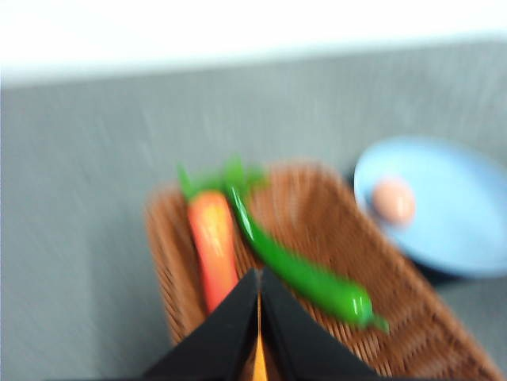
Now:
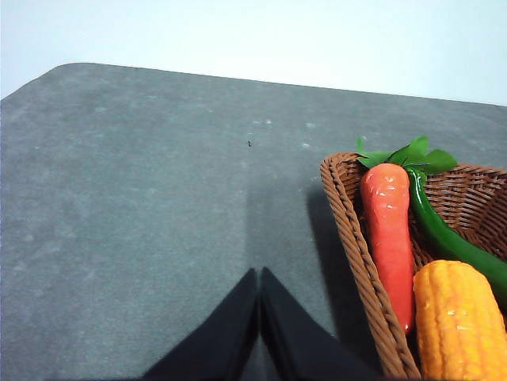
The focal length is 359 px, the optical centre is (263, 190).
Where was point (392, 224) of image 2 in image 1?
[216, 263]
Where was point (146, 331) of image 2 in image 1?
out of view
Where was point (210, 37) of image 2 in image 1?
[14, 35]
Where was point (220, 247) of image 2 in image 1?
[59, 323]
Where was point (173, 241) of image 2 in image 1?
[5, 334]
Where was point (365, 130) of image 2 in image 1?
[210, 118]
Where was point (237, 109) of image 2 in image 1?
[66, 121]
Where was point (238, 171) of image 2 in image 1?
[72, 214]
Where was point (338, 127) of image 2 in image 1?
[182, 121]
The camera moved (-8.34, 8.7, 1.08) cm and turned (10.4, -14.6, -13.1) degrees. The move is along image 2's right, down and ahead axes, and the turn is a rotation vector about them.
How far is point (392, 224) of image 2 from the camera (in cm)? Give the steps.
Same point in image 1: (216, 263)
Lens distortion: small
Without the rotation = (216, 263) rotated by (-10.4, 14.6, 13.1) degrees = (284, 330)
Disparity in x = 284 - 392 = -108 px
Pixels from centre = 284 - 263 = 21 px
Depth = (focal length * move right - pixels from centre * move ahead) / disparity = (359 * (-8.34) - 21 * 1.08) / (-108) = (-2994.06 - 22.68) / (-108) = -3016.74 / (-108) = 27.9 cm
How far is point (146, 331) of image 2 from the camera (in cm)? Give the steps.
Same point in image 1: out of view, so can't triangulate
Estimated depth ~ 23.5 cm
